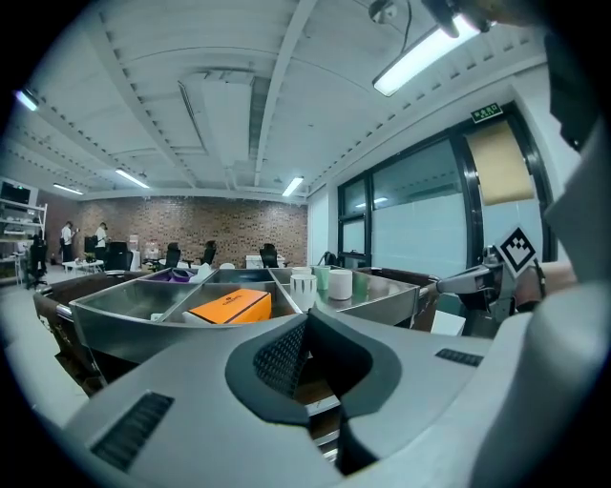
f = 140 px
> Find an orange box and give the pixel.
<229, 306>
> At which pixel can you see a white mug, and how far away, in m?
<341, 283>, 0.47 meters
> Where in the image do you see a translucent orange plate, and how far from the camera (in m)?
I can't tell, because I don't see any translucent orange plate.
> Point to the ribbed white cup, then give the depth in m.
<302, 283>, 0.40 meters
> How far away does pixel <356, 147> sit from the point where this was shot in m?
Maybe 2.24 meters.
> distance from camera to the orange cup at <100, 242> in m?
No orange cup in view, so I can't say.
